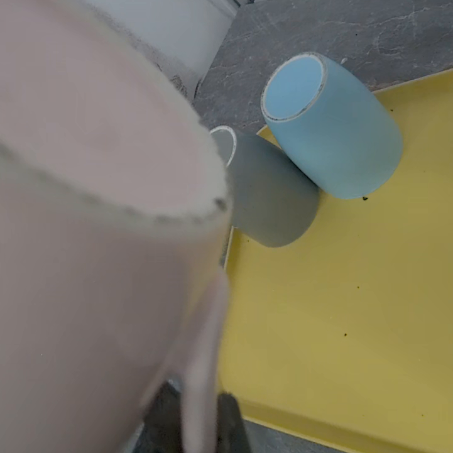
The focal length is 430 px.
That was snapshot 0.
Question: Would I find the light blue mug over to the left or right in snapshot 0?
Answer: right

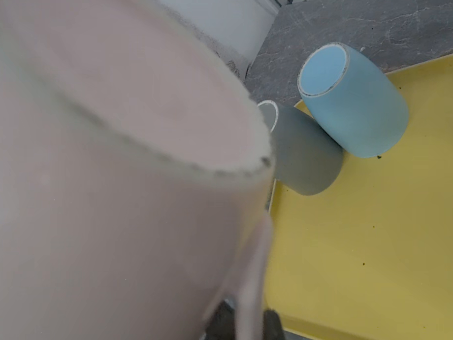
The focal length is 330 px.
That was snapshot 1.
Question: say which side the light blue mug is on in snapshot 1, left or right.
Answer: right

